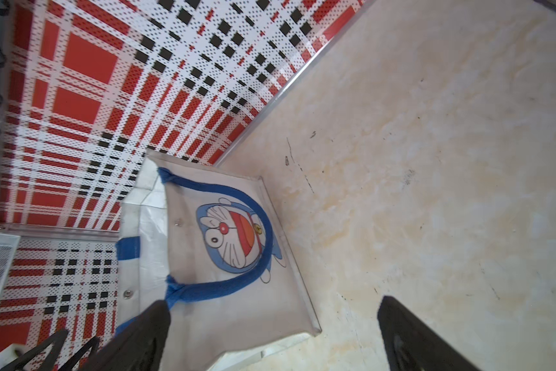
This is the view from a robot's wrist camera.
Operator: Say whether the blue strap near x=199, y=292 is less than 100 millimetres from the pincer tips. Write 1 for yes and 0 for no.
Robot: 0
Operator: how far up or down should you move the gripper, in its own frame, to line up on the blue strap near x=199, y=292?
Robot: 105 millimetres down
